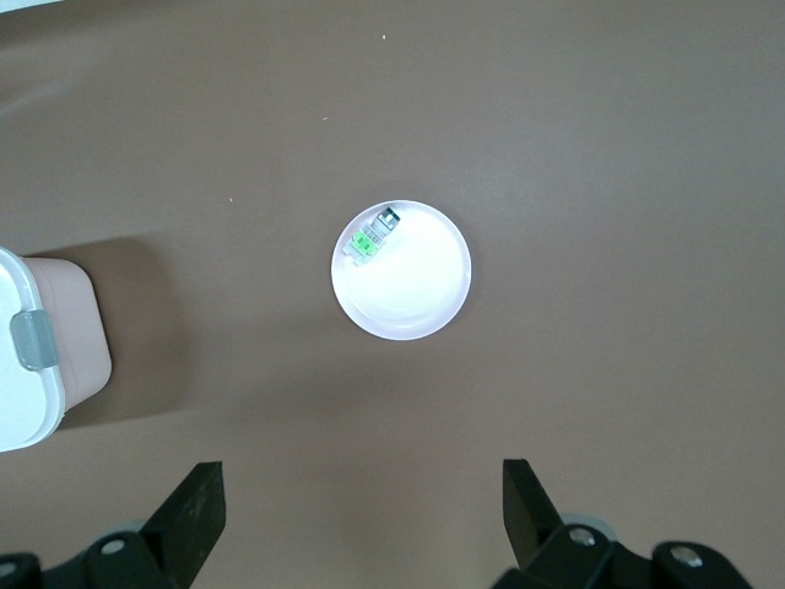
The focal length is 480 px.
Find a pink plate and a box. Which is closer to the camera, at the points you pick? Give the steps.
Pink plate: at (417, 288), depth ≈ 64.4 cm
Box: at (31, 356), depth ≈ 51.9 cm
Compare the depths: 51.9 < 64.4
Closer to the camera: box
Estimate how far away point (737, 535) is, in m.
0.66
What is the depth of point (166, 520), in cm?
11.5
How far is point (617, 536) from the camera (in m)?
0.67
